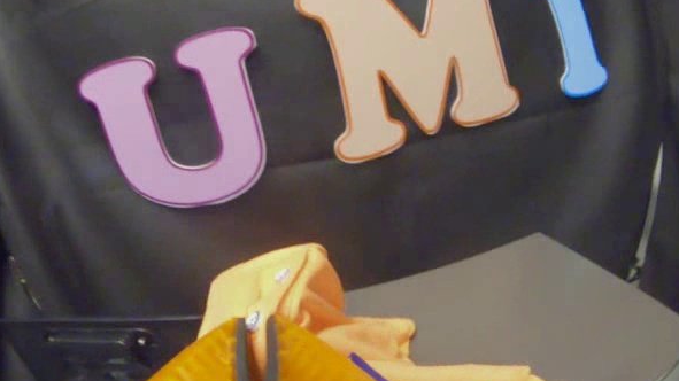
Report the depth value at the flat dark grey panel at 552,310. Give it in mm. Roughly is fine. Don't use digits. two hundred ninety-eight millimetres
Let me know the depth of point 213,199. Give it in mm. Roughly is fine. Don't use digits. five hundred fifty-four millimetres
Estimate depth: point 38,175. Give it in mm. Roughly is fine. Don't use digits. four hundred eighty-five millimetres
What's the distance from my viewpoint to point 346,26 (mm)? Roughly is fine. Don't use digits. four hundred seventy-five millimetres
